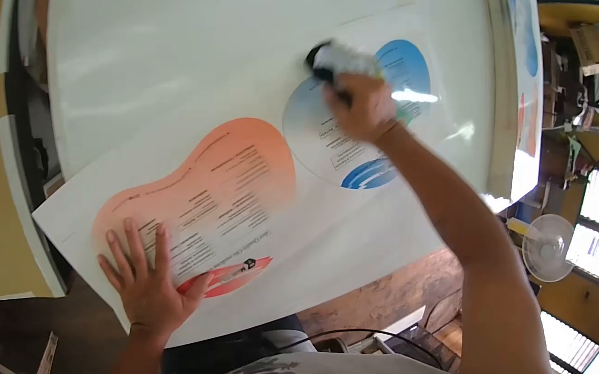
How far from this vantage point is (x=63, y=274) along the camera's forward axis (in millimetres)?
373

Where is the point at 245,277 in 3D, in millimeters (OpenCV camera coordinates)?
(-81, 138, 407)

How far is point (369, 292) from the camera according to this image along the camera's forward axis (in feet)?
5.571

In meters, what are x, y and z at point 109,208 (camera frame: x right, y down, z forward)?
(-0.239, 0.028, 0.295)

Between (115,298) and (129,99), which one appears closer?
(129,99)

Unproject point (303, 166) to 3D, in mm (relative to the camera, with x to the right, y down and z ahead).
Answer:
(6, -29, 399)

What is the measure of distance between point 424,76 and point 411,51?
0.172 feet

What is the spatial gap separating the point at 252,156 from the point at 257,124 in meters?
0.042

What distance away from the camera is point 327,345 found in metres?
1.651

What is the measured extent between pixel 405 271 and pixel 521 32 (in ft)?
5.253

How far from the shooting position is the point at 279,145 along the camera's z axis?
375 mm

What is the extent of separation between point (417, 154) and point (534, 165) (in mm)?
727

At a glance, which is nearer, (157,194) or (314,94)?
(157,194)

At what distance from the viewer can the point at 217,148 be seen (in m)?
0.338

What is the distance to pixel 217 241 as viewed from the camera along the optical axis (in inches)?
14.69

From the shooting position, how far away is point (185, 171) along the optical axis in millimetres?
327

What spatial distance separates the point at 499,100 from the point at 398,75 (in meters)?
0.376

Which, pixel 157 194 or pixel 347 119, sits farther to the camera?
pixel 347 119

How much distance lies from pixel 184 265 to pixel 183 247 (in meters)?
0.030

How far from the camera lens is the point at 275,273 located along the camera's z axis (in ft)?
1.405

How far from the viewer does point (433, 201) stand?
1.028 feet
